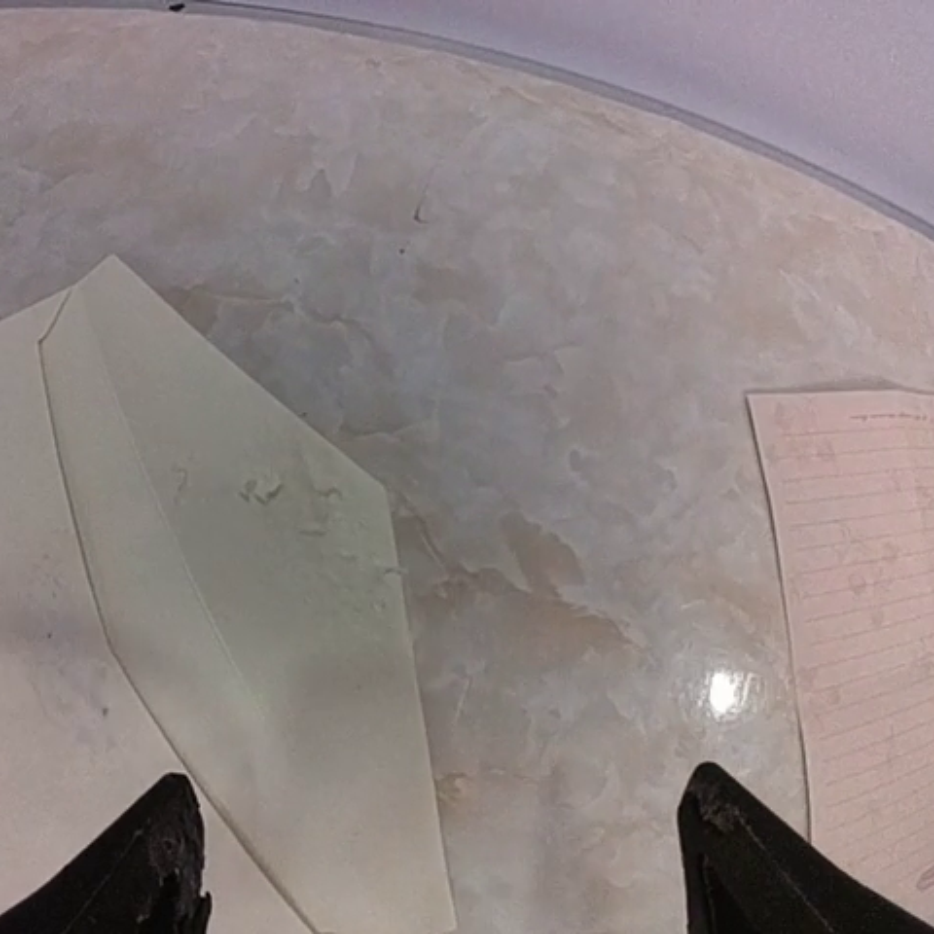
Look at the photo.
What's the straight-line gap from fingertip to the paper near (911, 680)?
I estimate 20.5 centimetres.
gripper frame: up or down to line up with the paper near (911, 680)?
The gripper should go down.
